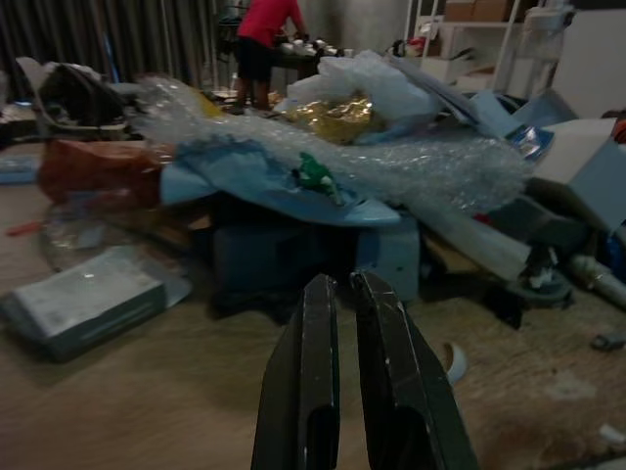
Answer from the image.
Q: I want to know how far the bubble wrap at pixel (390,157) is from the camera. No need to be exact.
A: 319 millimeters from the camera.
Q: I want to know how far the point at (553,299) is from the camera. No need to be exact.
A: 318 millimeters from the camera.
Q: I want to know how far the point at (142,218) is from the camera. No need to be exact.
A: 437 millimeters from the camera.
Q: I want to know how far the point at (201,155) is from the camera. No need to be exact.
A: 287 millimeters from the camera.
